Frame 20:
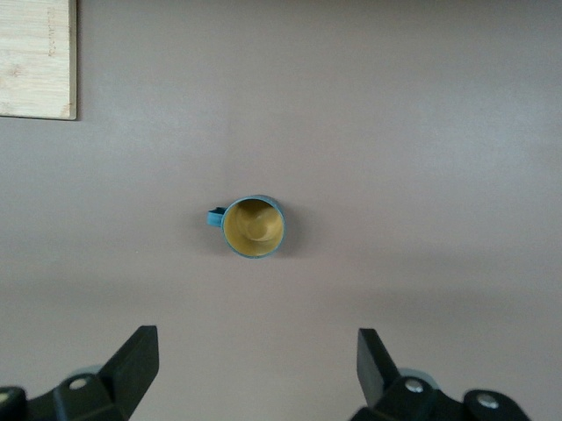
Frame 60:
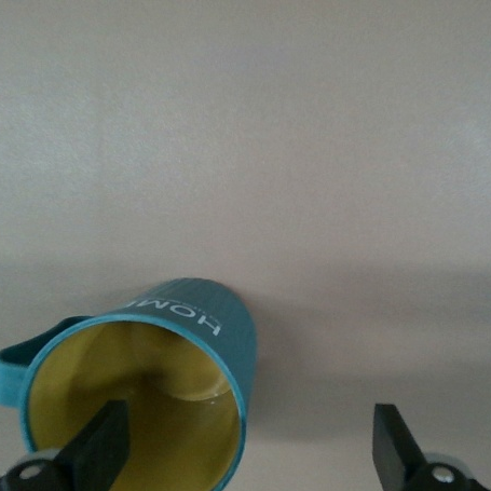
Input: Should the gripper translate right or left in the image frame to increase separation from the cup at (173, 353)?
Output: right
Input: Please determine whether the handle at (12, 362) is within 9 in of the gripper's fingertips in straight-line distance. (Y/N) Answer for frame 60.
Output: Y
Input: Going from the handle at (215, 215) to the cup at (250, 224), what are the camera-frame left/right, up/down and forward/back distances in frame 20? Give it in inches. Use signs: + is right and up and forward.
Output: 1.6, -0.6, 3.1
